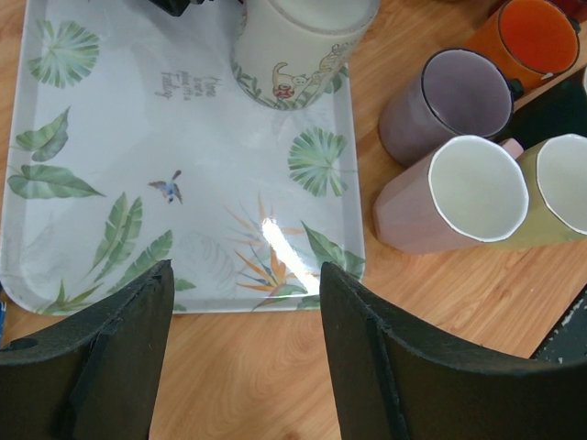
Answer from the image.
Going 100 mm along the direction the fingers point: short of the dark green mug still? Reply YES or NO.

YES.

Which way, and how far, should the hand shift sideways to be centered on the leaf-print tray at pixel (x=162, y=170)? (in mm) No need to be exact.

77 mm left.

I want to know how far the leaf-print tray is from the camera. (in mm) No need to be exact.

358 mm.

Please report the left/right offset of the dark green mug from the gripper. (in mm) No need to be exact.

285 mm right.

